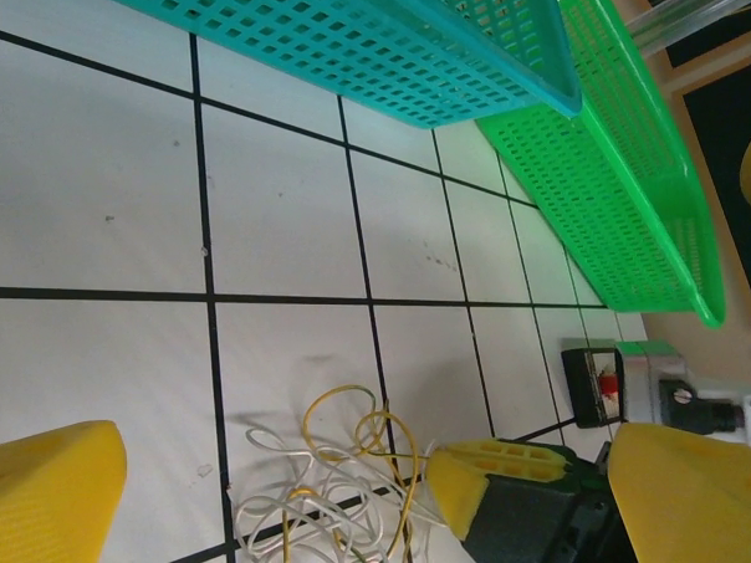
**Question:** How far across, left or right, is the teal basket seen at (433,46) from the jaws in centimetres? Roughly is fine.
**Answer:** Right by 4 cm

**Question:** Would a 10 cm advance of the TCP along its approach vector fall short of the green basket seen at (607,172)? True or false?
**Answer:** True

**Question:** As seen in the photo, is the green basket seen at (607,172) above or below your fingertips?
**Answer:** Above

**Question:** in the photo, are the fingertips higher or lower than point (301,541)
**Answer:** Higher

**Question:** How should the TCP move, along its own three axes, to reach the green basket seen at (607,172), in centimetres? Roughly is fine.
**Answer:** Right by 20 cm, down by 4 cm, forward by 33 cm

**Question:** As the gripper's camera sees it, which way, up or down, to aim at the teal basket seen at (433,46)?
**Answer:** Up

